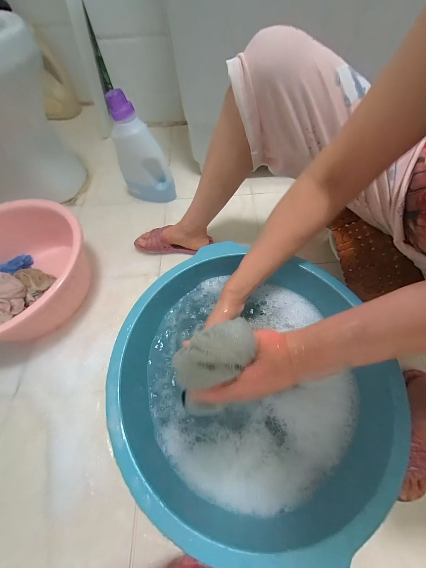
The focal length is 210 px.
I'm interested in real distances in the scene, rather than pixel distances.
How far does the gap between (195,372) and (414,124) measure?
309mm

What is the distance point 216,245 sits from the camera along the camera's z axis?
15.84 inches

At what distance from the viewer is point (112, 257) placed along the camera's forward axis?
66.9 centimetres

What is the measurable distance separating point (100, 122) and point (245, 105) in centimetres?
94.5

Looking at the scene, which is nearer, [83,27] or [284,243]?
[284,243]

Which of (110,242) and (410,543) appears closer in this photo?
(410,543)

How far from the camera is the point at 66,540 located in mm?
357

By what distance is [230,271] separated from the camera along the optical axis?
1.404 feet

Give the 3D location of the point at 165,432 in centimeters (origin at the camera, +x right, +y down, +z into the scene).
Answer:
(-7.4, 22.9, 33.2)

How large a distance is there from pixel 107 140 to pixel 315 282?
1.07 m

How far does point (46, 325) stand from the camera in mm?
486

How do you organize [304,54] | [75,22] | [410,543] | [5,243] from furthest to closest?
[75,22] → [5,243] → [410,543] → [304,54]

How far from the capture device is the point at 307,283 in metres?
0.42

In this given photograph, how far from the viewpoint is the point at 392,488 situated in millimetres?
230

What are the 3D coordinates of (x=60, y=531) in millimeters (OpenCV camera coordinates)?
(-257, 418, 362)

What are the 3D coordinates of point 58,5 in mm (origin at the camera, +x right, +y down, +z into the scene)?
(-549, -990, 764)

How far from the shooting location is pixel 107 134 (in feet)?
3.18

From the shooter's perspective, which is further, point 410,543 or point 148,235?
point 148,235

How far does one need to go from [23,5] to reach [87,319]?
117.8 centimetres

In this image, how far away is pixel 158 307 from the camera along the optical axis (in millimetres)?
418

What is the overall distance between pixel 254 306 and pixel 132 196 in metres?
0.61

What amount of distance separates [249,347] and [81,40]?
3.954 ft

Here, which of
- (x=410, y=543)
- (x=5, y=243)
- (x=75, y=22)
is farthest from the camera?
(x=75, y=22)
